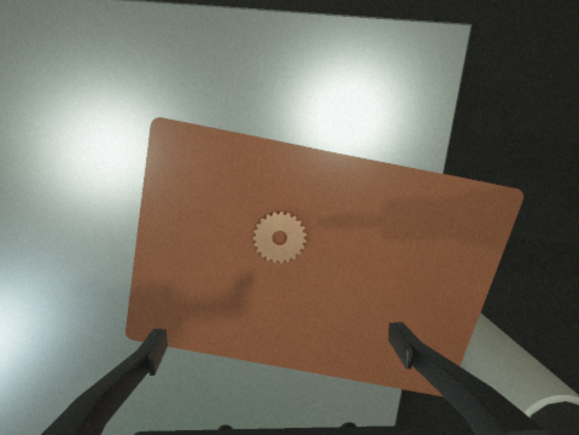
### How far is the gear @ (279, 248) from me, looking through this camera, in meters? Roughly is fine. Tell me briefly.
I'd say 0.38 m.

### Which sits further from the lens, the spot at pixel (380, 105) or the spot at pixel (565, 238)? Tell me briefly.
Probably the spot at pixel (565, 238).

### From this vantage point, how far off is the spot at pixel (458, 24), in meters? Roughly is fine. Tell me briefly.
Around 0.35 m.

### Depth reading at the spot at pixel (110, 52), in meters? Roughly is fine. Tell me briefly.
Its depth is about 0.33 m.

